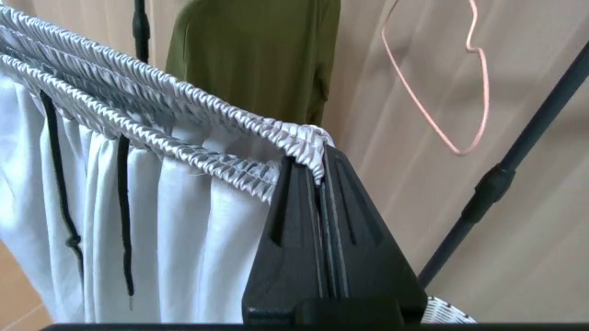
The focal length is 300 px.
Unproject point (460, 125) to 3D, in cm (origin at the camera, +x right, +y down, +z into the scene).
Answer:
(33.9, -8.4, 60.5)

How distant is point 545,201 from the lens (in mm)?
613

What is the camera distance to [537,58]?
0.51 m

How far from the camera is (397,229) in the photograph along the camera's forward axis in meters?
0.79

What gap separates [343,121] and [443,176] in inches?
10.08

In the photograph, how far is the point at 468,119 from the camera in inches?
23.37

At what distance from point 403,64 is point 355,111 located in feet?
0.46

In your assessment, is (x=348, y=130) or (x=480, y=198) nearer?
(x=480, y=198)

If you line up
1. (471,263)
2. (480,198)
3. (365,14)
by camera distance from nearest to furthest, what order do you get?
(480,198) < (365,14) < (471,263)

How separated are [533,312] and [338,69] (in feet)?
2.57

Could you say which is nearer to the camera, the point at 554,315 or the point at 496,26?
the point at 496,26

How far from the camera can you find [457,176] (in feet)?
2.16

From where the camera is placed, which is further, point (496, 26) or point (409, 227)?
point (409, 227)

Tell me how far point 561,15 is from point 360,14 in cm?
31.7

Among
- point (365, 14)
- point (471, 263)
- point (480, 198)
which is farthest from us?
point (471, 263)

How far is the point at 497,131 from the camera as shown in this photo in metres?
0.58

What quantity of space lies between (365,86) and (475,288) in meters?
0.61

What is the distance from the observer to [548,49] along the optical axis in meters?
0.49

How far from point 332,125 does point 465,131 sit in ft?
0.92

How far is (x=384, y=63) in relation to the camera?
0.60 metres

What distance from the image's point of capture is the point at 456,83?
570 millimetres

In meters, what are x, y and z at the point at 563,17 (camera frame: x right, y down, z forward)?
(0.425, -0.236, 0.467)

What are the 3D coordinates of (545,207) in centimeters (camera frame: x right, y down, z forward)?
(52.6, 8.6, 61.9)
